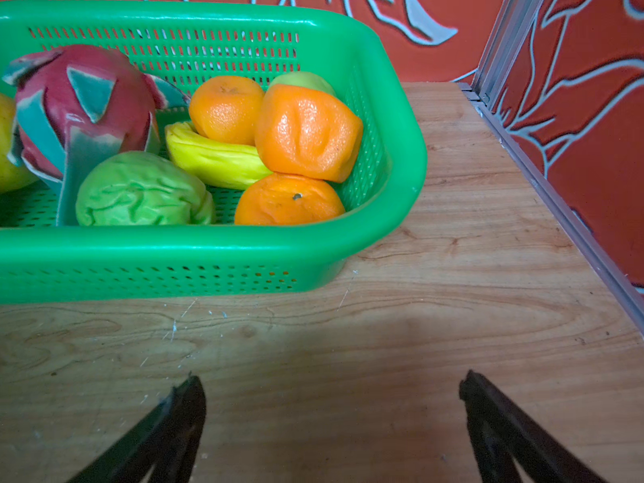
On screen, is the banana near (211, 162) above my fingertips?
Yes
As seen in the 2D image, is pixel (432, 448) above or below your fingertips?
Below
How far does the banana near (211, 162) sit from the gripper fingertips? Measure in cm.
Approximately 19.5 cm
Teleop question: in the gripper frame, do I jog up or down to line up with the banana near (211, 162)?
Up
